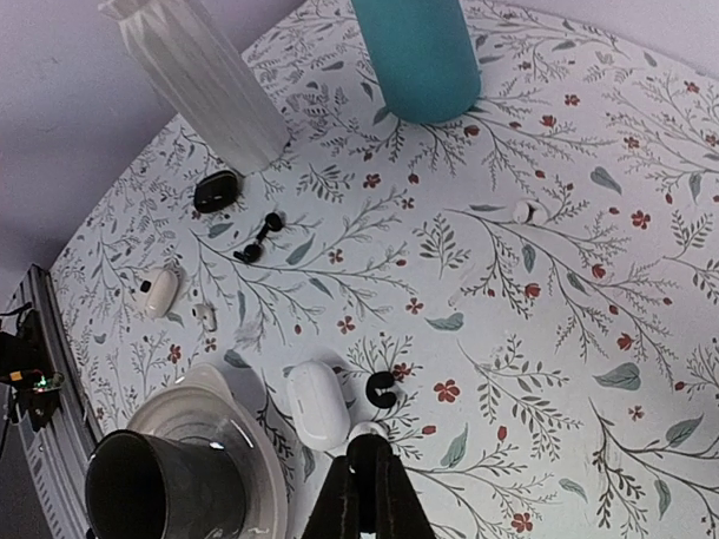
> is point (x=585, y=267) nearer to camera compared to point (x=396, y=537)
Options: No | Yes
No
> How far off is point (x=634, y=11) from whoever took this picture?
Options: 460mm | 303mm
303mm
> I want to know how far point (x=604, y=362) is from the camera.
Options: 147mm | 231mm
231mm
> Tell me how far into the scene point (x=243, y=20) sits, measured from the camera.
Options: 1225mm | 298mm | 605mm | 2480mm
605mm
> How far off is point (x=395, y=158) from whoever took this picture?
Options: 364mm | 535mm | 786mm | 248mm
364mm
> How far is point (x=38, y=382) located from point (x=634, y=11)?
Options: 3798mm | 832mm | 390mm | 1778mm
832mm
